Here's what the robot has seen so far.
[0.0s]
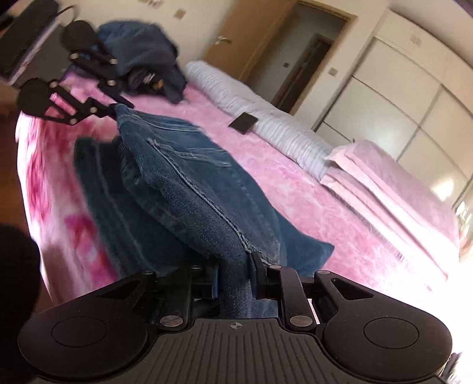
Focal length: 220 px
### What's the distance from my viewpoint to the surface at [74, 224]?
16.3 centimetres

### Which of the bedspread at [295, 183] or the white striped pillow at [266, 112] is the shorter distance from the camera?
the bedspread

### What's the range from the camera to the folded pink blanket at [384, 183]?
61.4 centimetres

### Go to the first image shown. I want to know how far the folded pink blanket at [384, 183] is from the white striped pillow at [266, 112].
58.7 centimetres

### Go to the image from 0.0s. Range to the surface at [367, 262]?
44.7 centimetres

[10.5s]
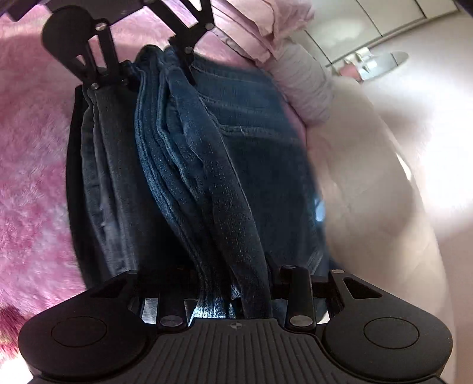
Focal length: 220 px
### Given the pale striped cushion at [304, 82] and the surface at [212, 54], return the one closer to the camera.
the surface at [212, 54]

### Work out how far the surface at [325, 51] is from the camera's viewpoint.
135.2 centimetres

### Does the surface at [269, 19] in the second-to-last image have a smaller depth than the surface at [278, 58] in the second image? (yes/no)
no

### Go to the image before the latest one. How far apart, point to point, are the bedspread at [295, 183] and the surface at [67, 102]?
59.9 centimetres

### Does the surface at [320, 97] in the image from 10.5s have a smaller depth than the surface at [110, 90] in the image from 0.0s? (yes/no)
no

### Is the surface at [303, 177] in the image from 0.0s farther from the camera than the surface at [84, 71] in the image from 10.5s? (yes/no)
yes

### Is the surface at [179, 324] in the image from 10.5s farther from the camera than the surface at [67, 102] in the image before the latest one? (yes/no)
no

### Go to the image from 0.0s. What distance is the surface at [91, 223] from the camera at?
17.5 centimetres

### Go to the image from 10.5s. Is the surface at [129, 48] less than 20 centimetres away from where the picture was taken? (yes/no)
no

